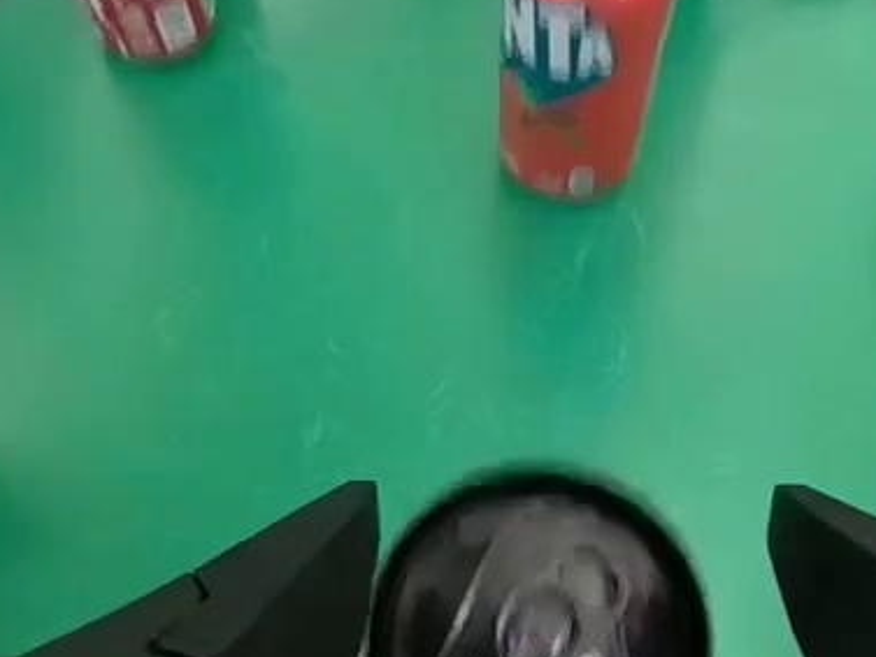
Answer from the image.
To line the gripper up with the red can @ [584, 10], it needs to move 1.4 centimetres right.
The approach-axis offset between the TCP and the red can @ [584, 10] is 19.7 centimetres.
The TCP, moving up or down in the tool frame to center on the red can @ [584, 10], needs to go 8.8 centimetres up.
